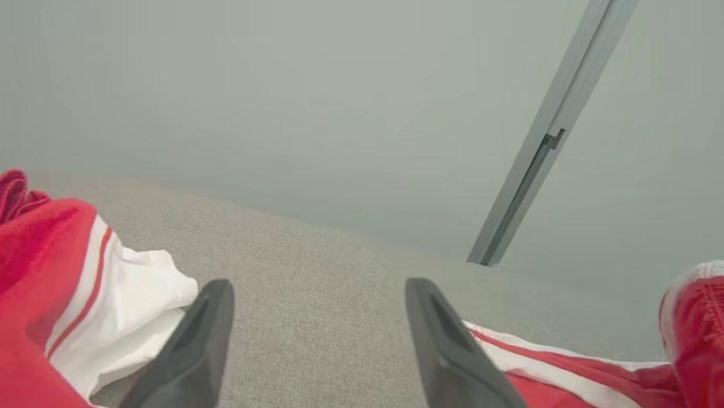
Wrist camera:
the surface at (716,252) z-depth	838 mm
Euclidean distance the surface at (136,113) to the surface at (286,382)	579 mm
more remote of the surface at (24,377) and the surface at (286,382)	The surface at (286,382)
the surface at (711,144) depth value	753 mm
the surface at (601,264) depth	838 mm
